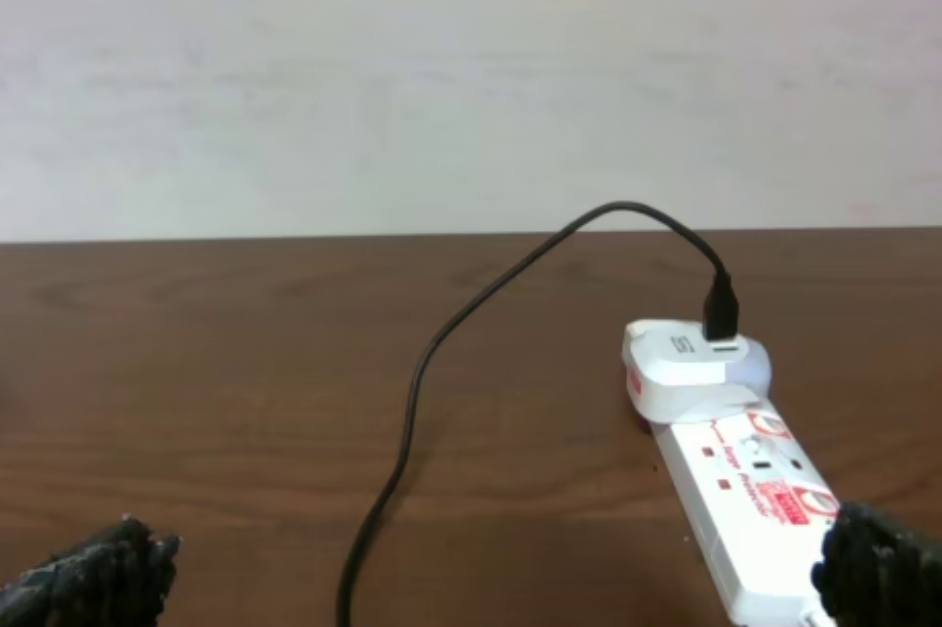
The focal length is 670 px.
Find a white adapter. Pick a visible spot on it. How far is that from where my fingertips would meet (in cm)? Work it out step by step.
Where the fingertips would meet: pixel (472, 579), depth ≈ 9.5 cm
White adapter: pixel (758, 500), depth ≈ 29.7 cm
Forward = object depth − fingertip depth = 29.7 − 9.5 = 20.2 cm
Right of the fingertips ≈ 12.8 cm
Down from the fingertips ≈ 4.0 cm
Straight-line distance = √(forward² + right² + down²) = √(20.2² + 12.8² + 4.0²) = 24.2 cm
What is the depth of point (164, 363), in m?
0.445
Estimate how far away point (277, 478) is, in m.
0.351
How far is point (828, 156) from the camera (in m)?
0.592
